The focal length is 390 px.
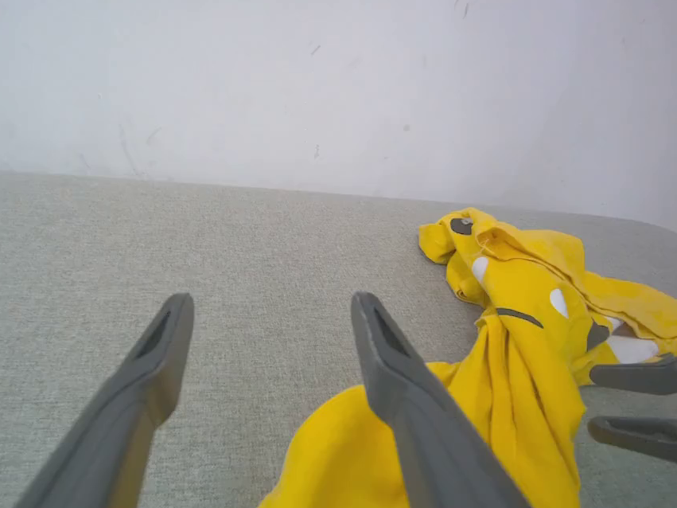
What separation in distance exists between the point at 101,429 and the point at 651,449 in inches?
7.39

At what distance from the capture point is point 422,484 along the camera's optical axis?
0.064m

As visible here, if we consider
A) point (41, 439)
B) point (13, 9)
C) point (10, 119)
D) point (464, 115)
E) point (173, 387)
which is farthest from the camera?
point (464, 115)

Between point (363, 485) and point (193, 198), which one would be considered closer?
point (363, 485)

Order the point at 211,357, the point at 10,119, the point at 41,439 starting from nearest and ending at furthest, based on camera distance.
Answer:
the point at 41,439, the point at 211,357, the point at 10,119

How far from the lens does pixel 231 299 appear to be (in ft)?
0.814

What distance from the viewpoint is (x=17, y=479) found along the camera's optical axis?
0.143 metres

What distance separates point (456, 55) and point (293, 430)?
51.1cm

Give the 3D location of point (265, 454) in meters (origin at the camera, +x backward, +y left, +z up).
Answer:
(-0.179, 0.034, -0.093)

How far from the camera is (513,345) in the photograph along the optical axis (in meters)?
0.210

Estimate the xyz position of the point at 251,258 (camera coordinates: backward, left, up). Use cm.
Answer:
(-29.0, 6.6, -0.4)

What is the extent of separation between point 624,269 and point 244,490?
0.421 meters

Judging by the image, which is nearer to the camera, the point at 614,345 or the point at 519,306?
the point at 519,306

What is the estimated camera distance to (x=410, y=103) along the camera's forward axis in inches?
21.83

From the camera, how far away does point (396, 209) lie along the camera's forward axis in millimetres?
423

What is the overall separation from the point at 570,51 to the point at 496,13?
0.134 metres

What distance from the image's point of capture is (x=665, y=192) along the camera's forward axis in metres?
0.803

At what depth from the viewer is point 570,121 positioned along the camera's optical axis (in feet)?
2.095

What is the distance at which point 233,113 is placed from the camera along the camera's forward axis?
0.500m

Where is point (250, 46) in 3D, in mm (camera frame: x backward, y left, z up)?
(-454, 105, 249)

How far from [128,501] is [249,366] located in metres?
0.154

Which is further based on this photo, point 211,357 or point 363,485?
point 211,357

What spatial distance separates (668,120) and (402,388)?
2.756 feet
